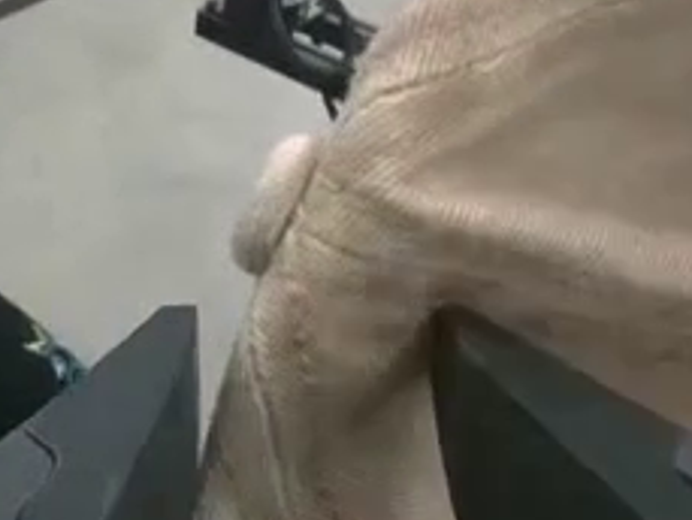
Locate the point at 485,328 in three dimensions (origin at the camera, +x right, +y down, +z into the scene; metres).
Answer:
(0.013, 0.007, 0.101)

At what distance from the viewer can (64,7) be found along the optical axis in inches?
90.51

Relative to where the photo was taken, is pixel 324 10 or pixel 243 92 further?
pixel 243 92

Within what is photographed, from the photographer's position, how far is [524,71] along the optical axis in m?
0.10

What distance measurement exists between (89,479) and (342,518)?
0.06m

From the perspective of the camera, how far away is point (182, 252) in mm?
1743

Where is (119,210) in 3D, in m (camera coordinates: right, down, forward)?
(-0.425, -0.093, 1.792)

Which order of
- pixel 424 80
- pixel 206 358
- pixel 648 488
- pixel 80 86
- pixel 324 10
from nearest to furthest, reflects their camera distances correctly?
pixel 648 488 → pixel 424 80 → pixel 324 10 → pixel 206 358 → pixel 80 86

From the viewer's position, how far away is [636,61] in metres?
0.11

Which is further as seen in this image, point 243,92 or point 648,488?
point 243,92

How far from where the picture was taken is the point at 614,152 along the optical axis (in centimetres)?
11.0

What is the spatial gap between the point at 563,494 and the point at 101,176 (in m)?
1.85

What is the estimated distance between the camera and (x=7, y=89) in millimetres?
2011

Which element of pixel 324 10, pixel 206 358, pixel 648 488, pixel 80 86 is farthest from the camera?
pixel 80 86

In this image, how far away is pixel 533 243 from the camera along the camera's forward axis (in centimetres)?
10.6

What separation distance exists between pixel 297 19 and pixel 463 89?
1.826 feet

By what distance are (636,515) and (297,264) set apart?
4.9 cm

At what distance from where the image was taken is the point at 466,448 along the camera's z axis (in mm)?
98

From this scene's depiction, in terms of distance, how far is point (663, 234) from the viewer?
0.11 m

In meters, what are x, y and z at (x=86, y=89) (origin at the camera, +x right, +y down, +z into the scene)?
(-0.568, -0.371, 2.063)

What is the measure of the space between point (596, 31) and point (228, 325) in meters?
1.55

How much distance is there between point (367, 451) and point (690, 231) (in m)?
0.04

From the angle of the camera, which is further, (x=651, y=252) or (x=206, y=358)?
(x=206, y=358)
